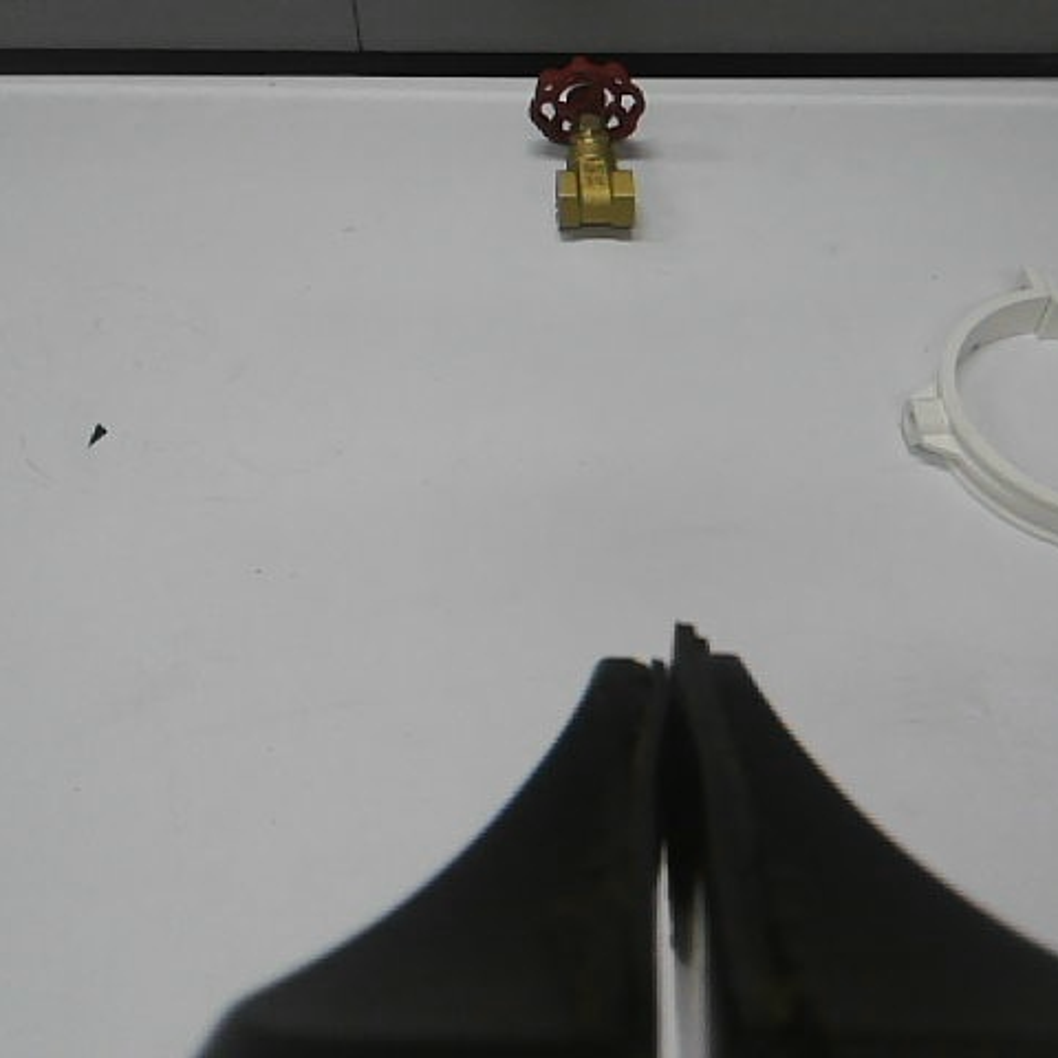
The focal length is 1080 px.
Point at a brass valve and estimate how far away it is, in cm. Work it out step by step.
Pixel: (587, 104)
Edge pixels: (586, 60), (586, 225)
Span in pixels = 225 − 60 = 165 px
True span ≈ 7.4 cm
Depth = focal length × true span / span in pixels = 1080 × 7.4 / 165 = 48.4 cm
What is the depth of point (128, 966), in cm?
29.0
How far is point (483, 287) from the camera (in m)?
0.458
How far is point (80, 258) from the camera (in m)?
0.451
